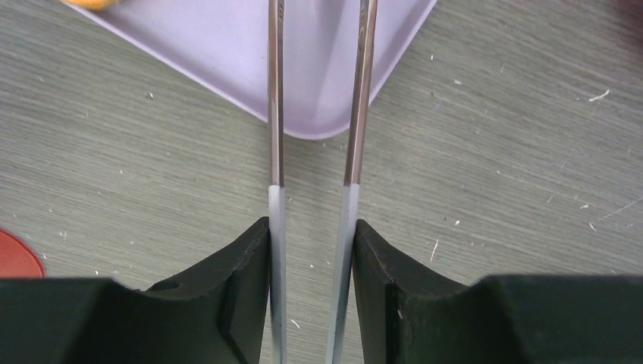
Should the gripper move to the right or to the left in order to line up with the red coaster located at (20, 265)?
A: left
B: right
A: left
The lilac tray located at (204, 36) stays where it is. Does the red coaster located at (20, 265) need to be moved left or right to reach it?
A: right
B: left
A: right
In the camera image, is the red coaster located at (20, 265) up or down from the lilac tray located at (204, 36)?
A: up
B: down
B: down
